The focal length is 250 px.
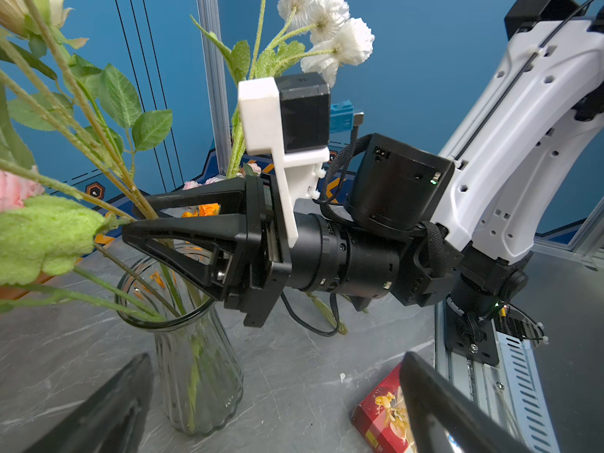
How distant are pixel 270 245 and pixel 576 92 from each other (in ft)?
0.879

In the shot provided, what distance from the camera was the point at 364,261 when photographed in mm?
203

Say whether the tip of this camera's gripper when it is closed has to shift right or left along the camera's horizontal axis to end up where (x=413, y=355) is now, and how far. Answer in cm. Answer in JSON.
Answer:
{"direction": "right", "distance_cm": 5.0}

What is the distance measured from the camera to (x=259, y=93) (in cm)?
11.5

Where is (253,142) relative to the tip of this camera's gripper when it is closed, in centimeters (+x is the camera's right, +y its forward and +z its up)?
(-1.4, 3.1, 8.9)

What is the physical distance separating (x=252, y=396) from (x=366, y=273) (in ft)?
0.881

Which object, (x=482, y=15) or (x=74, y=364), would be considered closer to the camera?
(x=74, y=364)

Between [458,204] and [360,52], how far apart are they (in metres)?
0.172

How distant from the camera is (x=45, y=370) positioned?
1.140 ft

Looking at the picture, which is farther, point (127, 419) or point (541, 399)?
point (541, 399)

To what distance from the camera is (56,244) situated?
12.5 centimetres

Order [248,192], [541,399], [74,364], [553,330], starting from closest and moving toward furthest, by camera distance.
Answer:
[248,192], [74,364], [541,399], [553,330]

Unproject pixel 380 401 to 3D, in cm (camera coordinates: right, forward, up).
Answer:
(9.4, 32.5, -20.0)

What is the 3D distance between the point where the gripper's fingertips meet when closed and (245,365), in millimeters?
336

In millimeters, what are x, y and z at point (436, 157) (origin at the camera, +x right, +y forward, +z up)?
(86, 174, 42)

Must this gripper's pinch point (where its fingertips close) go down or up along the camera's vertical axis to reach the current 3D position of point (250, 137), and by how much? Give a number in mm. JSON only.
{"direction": "up", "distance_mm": 91}

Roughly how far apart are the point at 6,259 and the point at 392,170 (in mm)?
226

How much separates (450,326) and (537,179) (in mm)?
253

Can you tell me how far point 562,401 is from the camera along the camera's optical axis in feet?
1.299

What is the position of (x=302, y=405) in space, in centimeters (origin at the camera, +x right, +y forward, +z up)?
(-0.1, 35.3, -22.8)

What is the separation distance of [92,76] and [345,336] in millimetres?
468

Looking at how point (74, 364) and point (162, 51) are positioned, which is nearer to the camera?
point (74, 364)

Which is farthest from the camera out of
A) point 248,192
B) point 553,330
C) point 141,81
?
point 141,81

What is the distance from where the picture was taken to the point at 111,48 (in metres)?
0.512

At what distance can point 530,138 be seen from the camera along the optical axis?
233 mm

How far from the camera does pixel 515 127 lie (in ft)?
0.733

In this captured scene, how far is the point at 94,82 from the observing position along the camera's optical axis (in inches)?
8.99
